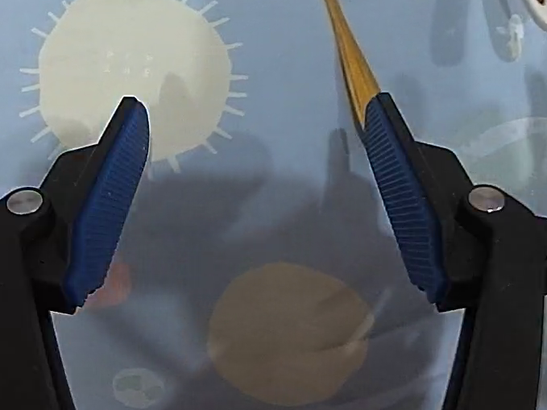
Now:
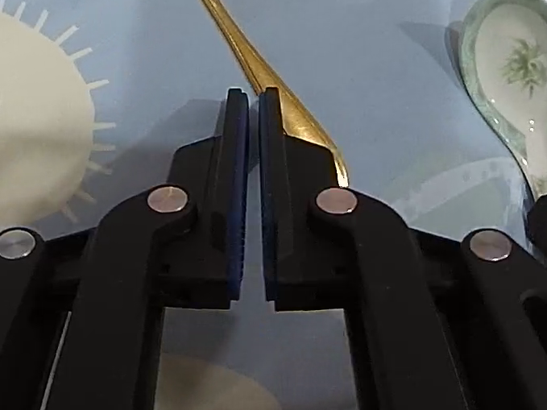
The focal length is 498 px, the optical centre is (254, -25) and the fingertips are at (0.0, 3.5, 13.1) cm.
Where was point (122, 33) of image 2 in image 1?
[253, 8]
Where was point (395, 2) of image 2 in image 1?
out of view
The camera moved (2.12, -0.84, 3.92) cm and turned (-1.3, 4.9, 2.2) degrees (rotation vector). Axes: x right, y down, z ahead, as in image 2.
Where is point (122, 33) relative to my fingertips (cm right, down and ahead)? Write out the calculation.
Match in image 1: (253, 8)
Lens distortion: small
Without the rotation = (253, 8) rotated by (1.3, -4.9, -2.2) degrees = (211, -2)
Parallax in x = 211 - 122 = 89 px
Pixels from centre = 211 - 254 = -43 px
Depth = (focal length × move right - pixels from centre × move ahead) / parallax = (498 × 2.12 - (-43) × 3.92) / 89 = (1055.76 - (-168.56)) / 89 = 1224.32 / 89 = 13.8 cm
Right of the camera ≈ -3.8 cm
Down from the camera ≈ 1.7 cm
From the fingertips = (right, down, depth) - fingertips = (-3.8, 1.7, 13.8) - (0.0, 3.5, 13.1) = (-3.8, -1.8, 0.7) cm
Would closing now pinch that exact spot? maybe
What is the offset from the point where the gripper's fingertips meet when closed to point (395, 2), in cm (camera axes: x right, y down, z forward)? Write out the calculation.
Match in image 1: out of view, so can't triangulate
Depth by eye ≈ 15.7 cm
Right of the camera ≈ 4.6 cm
Down from the camera ≈ 0.9 cm
From the fingertips = (right, down, depth) - fingertips = (4.6, 0.9, 15.7) - (0.0, 3.5, 13.1) = (4.6, -2.6, 2.6) cm
Would closing now pinch that exact spot? no
